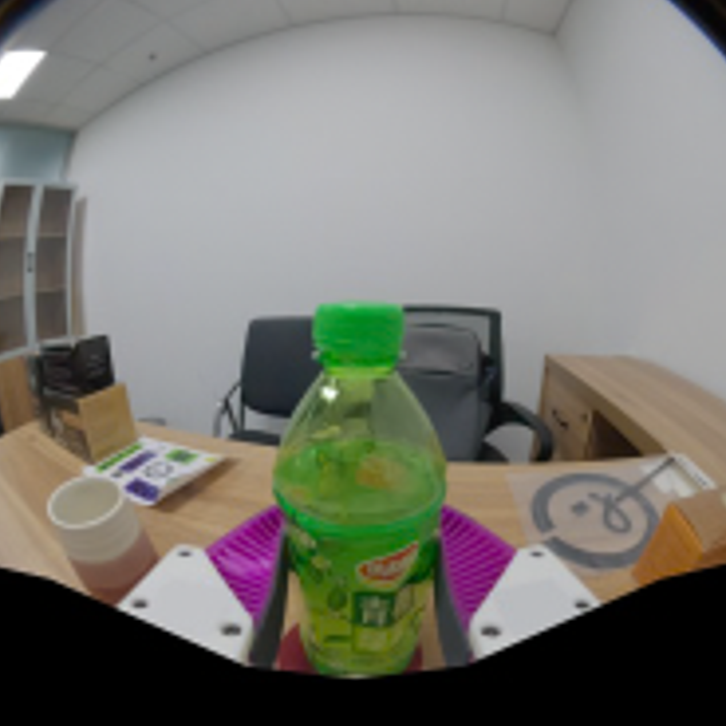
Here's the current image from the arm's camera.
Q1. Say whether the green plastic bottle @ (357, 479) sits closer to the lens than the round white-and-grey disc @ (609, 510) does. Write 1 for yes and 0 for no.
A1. 1

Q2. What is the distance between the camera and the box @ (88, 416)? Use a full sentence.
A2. The box @ (88, 416) appears at a camera distance of 339 mm.

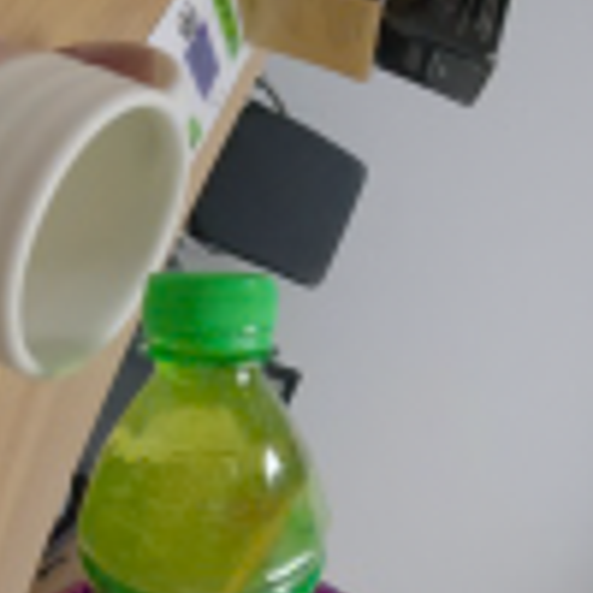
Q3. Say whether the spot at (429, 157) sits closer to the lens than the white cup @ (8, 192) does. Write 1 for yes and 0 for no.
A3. 0

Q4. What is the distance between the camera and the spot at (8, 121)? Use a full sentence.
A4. The spot at (8, 121) appears at a camera distance of 82 mm.

